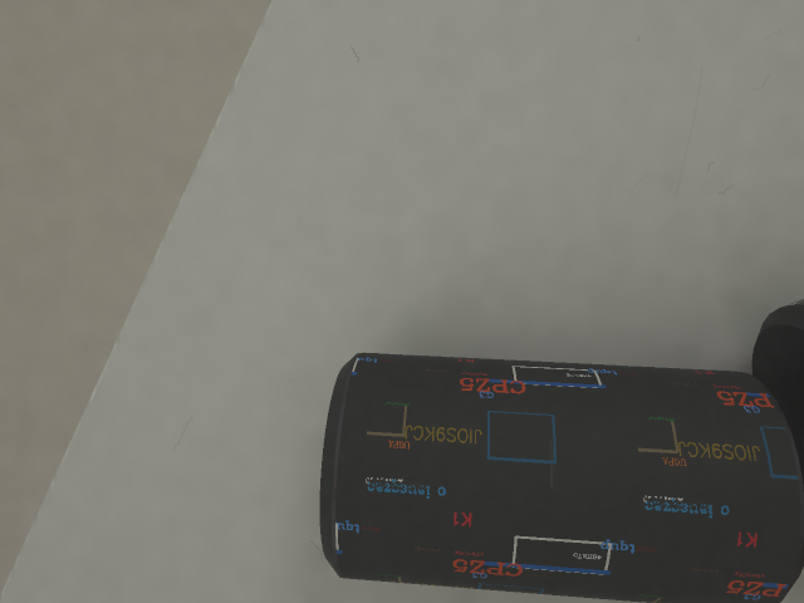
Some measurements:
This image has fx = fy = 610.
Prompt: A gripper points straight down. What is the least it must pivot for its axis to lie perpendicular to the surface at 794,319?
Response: 89°

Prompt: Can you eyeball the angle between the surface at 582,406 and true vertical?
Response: 41°

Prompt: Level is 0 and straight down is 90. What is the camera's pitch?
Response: 84°

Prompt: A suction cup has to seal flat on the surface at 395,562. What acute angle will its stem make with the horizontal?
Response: 58°

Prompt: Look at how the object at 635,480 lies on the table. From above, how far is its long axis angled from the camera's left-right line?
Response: 2°

